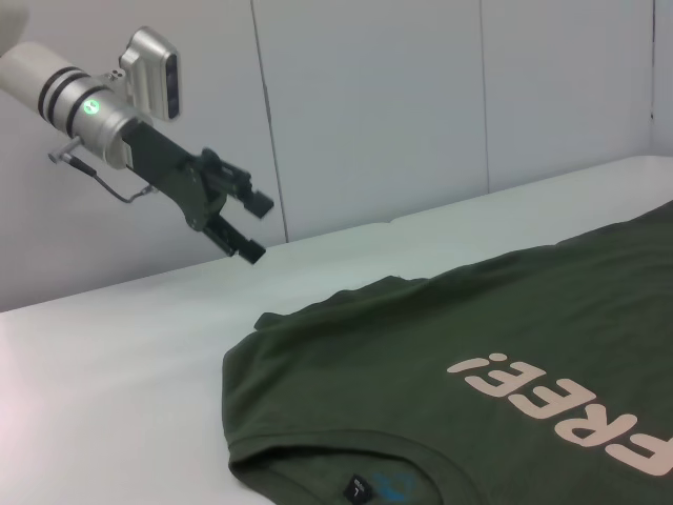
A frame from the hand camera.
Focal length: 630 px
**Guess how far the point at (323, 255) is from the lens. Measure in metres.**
around 0.856 metres

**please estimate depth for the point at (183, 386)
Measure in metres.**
around 0.533 metres

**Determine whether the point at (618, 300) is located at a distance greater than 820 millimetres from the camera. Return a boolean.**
false

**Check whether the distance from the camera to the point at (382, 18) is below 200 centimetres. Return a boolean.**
true

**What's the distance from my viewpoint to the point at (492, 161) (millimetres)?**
around 1122 millimetres

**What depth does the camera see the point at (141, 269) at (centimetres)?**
around 89.2 centimetres

